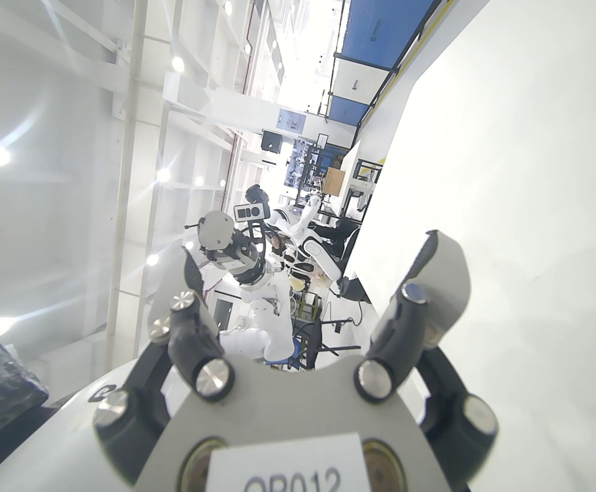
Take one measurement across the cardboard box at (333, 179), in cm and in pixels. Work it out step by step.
Physical span ≈ 20.9 cm
Edges: (330, 194), (336, 169)
Span in the image = sqrt((336 - 330)^2 + (194 - 169)^2) = 26 px
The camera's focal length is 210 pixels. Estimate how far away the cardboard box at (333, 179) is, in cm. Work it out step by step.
Distance = focal length * physical span / span in the image = 210 * 20.9 / 26 = 168.8 cm
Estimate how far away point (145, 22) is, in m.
2.757
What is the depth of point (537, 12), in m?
0.234
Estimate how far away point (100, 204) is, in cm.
290.6
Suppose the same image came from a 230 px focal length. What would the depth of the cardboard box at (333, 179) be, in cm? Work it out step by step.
Distance = focal length * physical span / span in the image = 230 * 20.9 / 26 = 184.9 cm
